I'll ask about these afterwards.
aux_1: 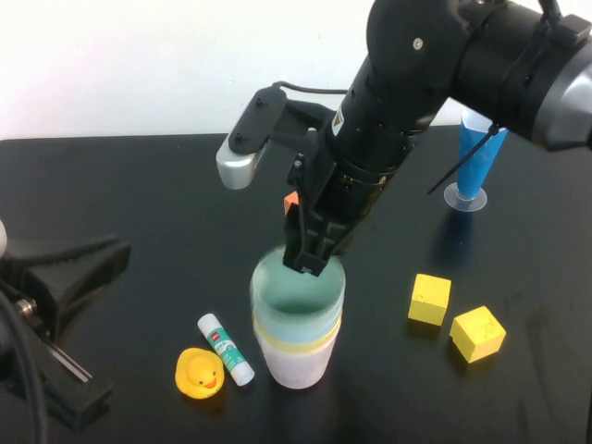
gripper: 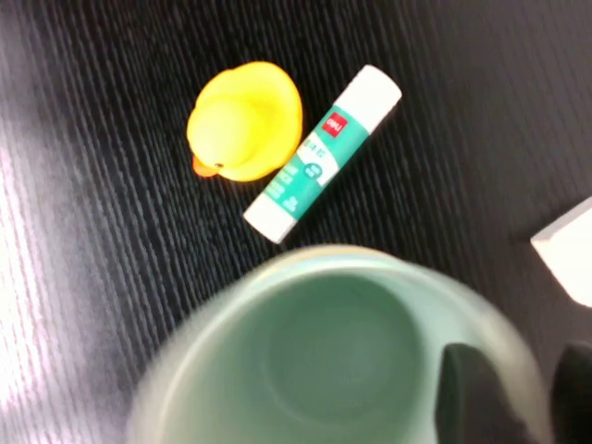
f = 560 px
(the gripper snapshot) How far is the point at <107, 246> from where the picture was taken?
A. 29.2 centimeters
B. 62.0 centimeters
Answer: A. 29.2 centimeters
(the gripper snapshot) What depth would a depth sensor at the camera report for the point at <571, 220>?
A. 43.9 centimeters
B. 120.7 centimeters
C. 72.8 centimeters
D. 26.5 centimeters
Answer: D. 26.5 centimeters
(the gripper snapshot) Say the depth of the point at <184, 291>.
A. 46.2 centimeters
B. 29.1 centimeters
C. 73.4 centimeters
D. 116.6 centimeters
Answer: B. 29.1 centimeters
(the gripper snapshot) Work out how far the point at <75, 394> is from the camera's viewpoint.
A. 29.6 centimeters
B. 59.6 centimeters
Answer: A. 29.6 centimeters
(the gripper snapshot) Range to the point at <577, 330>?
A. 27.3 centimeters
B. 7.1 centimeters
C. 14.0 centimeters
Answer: A. 27.3 centimeters
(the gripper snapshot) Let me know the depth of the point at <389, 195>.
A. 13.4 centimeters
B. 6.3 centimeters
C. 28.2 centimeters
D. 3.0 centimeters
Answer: C. 28.2 centimeters
